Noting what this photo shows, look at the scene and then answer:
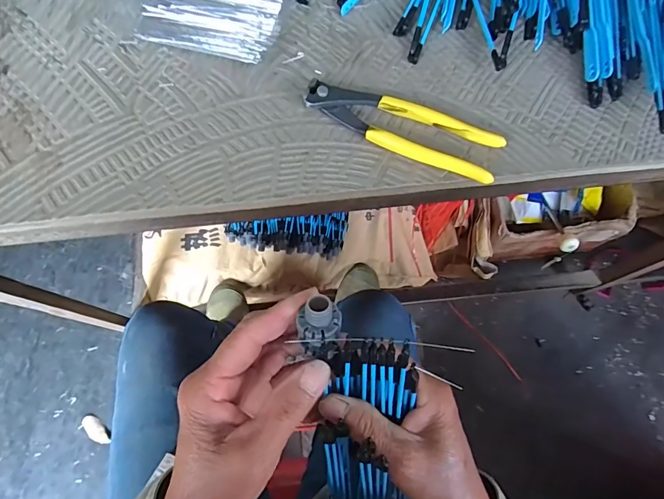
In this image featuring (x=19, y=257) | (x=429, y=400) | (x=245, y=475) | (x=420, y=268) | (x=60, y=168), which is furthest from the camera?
(x=19, y=257)

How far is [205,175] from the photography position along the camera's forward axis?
1.098ft

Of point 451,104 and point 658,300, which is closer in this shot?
point 451,104

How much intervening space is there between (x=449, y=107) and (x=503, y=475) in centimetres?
88.1

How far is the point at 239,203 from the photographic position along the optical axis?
13.04 inches

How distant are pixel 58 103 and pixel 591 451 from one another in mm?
1136

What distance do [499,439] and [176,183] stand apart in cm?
93.9

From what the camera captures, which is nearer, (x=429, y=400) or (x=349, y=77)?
(x=429, y=400)

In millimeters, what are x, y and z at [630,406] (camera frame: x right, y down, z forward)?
(693, 365, 968)

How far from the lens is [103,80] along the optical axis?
36.2cm

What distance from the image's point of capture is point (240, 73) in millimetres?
368

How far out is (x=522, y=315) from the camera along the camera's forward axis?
3.395 ft

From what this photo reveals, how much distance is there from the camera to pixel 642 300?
1.035 meters

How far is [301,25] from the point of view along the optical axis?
1.270ft

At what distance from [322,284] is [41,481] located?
76.9 cm

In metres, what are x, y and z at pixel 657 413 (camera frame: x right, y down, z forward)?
(0.753, 0.378, 0.962)

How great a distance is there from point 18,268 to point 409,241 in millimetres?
991

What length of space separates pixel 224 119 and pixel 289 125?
0.056 metres

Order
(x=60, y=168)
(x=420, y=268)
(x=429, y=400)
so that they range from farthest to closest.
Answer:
(x=420, y=268) > (x=60, y=168) > (x=429, y=400)

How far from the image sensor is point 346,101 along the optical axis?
0.350 meters

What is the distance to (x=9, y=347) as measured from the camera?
1.001 metres

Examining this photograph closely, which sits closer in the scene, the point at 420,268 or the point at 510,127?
the point at 510,127

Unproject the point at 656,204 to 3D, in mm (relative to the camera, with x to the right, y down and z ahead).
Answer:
(803, -112, 1030)
